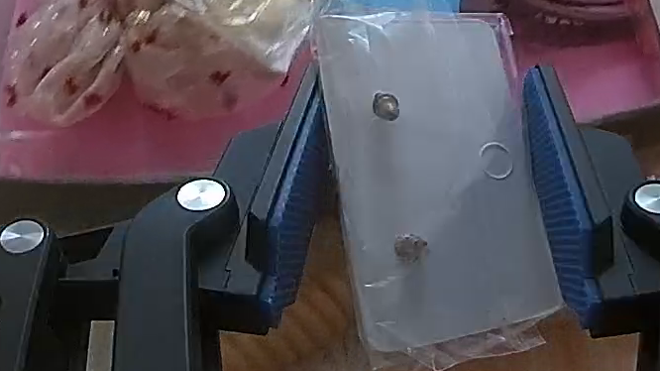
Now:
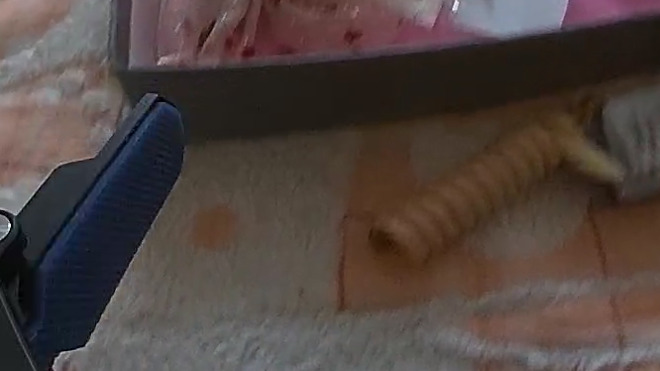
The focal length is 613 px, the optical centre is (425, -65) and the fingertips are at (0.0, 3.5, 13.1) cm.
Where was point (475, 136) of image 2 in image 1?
[318, 253]
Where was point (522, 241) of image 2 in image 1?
out of view
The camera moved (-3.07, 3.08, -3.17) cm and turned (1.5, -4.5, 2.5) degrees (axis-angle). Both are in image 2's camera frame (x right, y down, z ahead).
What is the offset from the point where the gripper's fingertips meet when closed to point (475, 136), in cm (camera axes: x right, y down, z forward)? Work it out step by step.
In image 1: (318, 253)
Lens distortion: too large to triangulate
Depth by eye ≈ 18.6 cm
Right of the camera ≈ 1.6 cm
Down from the camera ≈ 6.3 cm
From the fingertips = (right, down, depth) - fingertips = (1.6, 6.3, 18.6) - (0.0, 3.5, 13.1) = (1.6, 2.8, 5.5) cm
Is that point where the fingertips would close? no
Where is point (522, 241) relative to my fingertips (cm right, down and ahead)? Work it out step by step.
In image 1: out of view, so can't triangulate
Depth by eye ≈ 15.9 cm
Right of the camera ≈ 2.8 cm
Down from the camera ≈ 8.8 cm
From the fingertips = (right, down, depth) - fingertips = (2.8, 8.8, 15.9) - (0.0, 3.5, 13.1) = (2.8, 5.3, 2.8) cm
Is that point where the fingertips would close? no
